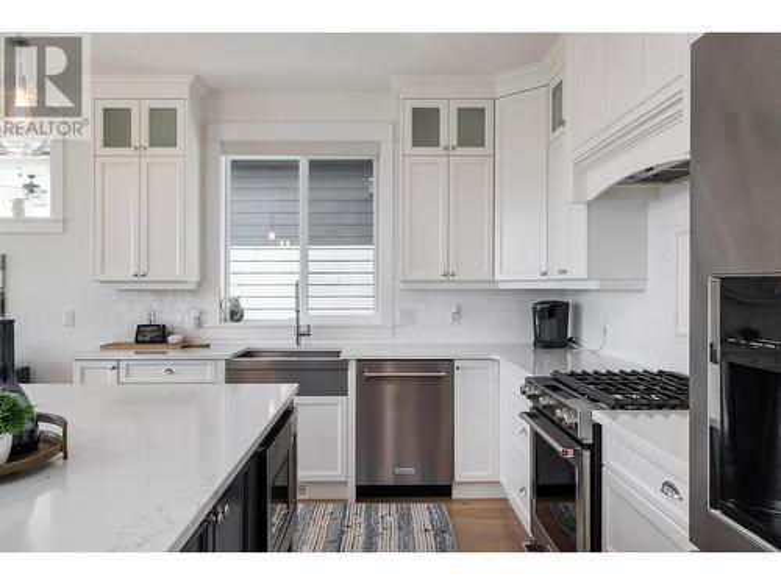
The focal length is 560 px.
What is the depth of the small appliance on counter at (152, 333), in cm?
380.1
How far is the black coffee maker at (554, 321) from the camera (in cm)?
364.8
